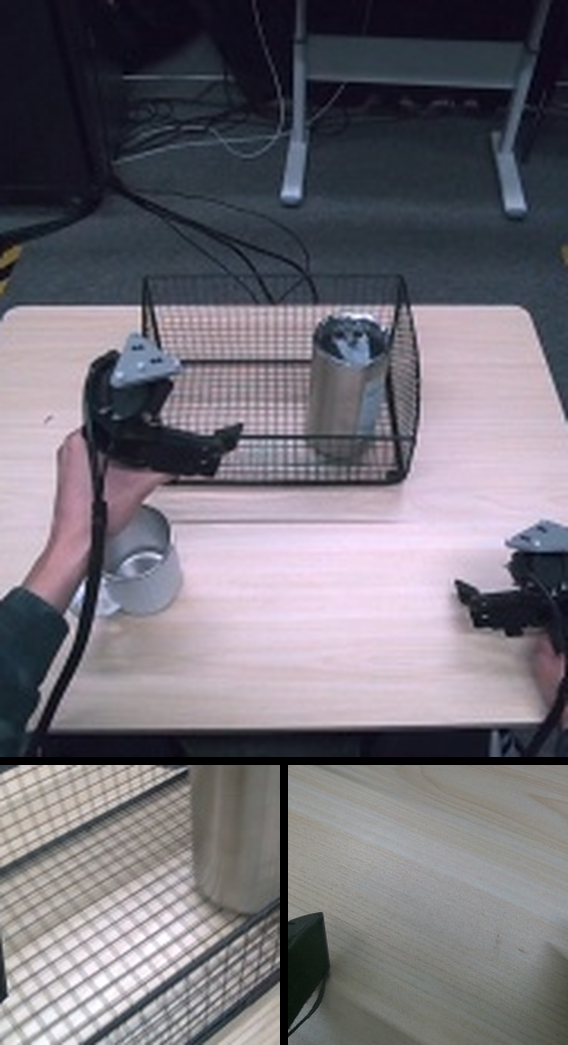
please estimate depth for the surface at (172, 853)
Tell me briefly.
Depth: 400 millimetres.

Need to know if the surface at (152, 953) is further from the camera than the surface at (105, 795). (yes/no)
No

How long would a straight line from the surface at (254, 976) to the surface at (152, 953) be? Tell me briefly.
Around 72 millimetres.

